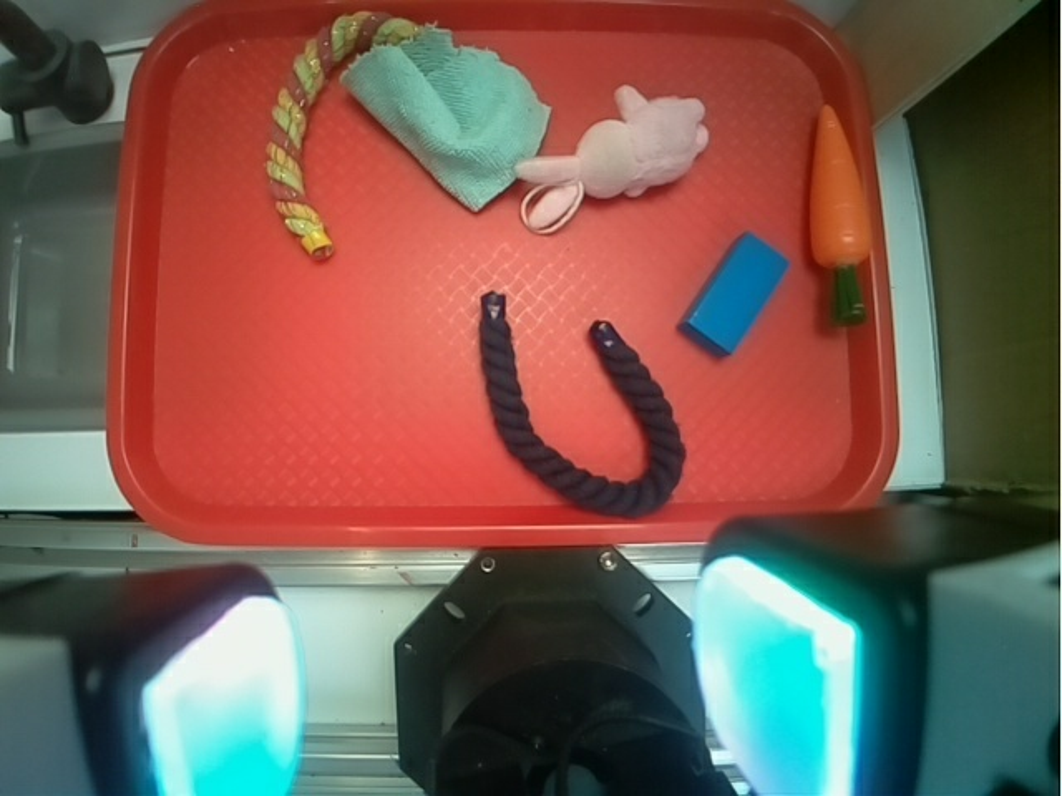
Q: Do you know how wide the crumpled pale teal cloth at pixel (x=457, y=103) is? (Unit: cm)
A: 8.3 cm.
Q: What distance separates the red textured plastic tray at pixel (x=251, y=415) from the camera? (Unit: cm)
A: 28.5 cm.
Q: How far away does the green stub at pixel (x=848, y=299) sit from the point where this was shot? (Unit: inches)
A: 10.6 in.
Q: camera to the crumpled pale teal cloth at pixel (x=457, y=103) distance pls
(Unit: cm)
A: 26.9 cm.
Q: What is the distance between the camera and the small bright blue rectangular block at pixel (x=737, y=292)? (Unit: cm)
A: 27.7 cm.
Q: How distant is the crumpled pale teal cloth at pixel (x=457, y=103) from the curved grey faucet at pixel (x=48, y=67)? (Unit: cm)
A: 22.6 cm.
